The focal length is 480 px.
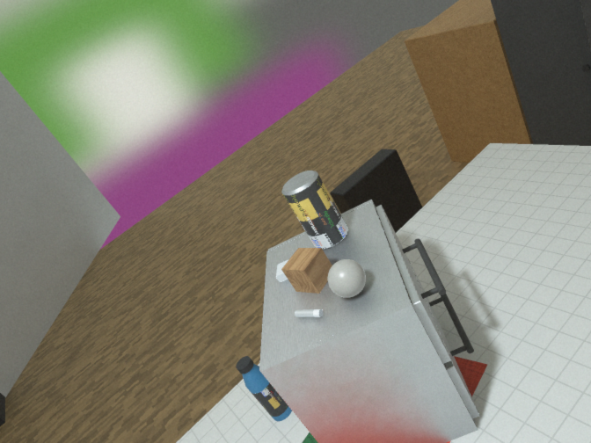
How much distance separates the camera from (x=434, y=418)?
0.686 meters

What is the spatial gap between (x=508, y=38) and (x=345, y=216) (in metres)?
1.520

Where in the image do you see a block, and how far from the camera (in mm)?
(308,270), 693 mm

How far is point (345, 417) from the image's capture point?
67.9cm

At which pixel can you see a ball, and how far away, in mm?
(346, 278), 631 mm

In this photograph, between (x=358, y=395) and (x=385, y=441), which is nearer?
(x=358, y=395)

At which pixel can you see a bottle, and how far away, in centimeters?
(262, 389), 88.1 centimeters

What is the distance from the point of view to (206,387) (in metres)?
2.270

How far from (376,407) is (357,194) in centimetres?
136.1

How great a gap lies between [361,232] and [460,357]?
0.288m

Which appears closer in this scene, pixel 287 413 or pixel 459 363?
pixel 459 363

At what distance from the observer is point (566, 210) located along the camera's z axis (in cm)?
97.9

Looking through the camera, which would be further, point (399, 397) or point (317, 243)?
point (317, 243)

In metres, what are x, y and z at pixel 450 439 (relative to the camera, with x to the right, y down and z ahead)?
(0.235, 0.330, 0.708)

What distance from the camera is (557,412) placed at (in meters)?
0.660

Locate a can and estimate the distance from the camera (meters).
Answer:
[315,209], 0.758 meters

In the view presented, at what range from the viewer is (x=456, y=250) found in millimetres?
1056

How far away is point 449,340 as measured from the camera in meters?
0.864

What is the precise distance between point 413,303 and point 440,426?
228 mm

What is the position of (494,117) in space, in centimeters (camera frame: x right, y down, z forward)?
(100.5, -52.5, 234.2)

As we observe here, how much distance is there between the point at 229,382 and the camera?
2207mm
